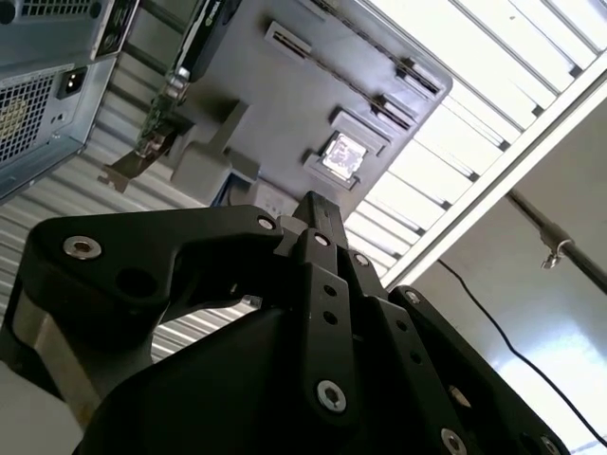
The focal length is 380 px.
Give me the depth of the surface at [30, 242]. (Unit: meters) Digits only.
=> 0.066
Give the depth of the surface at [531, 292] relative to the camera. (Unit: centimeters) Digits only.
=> 152.0
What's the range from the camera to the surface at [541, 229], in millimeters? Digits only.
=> 550
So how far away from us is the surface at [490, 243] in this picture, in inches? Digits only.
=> 54.4
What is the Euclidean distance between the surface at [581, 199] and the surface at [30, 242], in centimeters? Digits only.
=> 149.3
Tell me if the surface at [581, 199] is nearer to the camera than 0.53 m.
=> no
